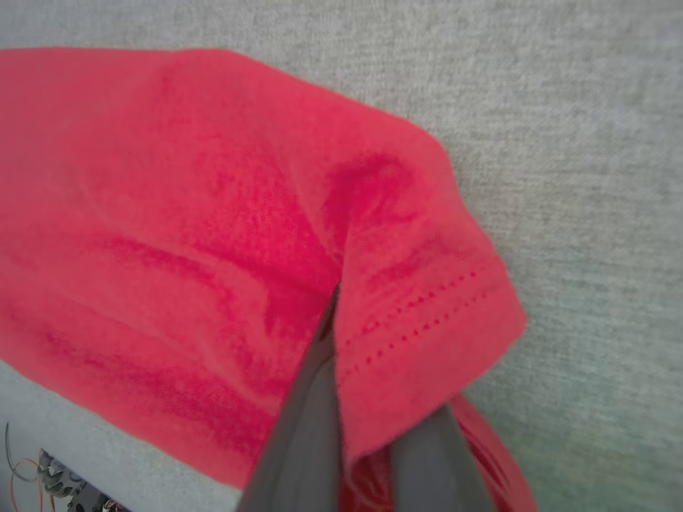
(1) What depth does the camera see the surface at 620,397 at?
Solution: Roughly 7.7 centimeters from the viewpoint.
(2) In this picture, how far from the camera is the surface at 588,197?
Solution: Depth: 7.4 centimeters.
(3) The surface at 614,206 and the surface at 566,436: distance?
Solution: 5.7 centimeters
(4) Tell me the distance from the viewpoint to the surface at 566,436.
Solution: It's about 8.4 centimeters away.
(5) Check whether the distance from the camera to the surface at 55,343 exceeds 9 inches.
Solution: No.
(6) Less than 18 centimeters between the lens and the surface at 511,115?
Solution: Yes.
